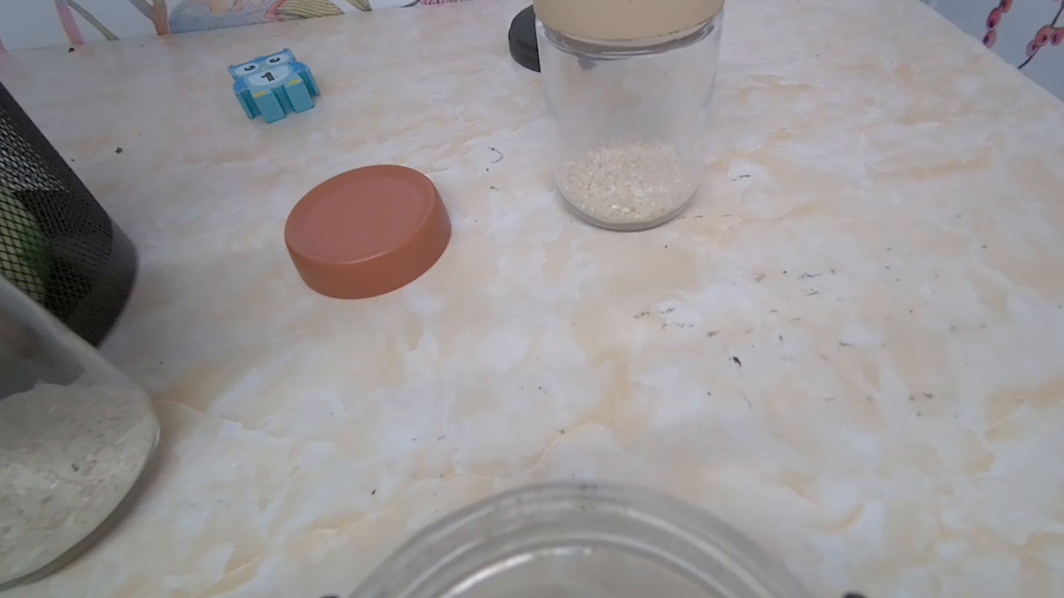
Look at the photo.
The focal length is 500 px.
What's the camera's distance to the reddish-brown lid located at (x=370, y=227) (meters)? Answer: 0.260
How far should the jaws open to grab the reddish-brown lid located at (x=370, y=227) (meters)? Answer: 0.079
How far is it from the reddish-brown lid located at (x=370, y=227) over to the blue owl block located at (x=275, y=87) (meters)? Answer: 0.195
What's the distance to the blue owl block from the camera position (meters)? Answer: 0.364
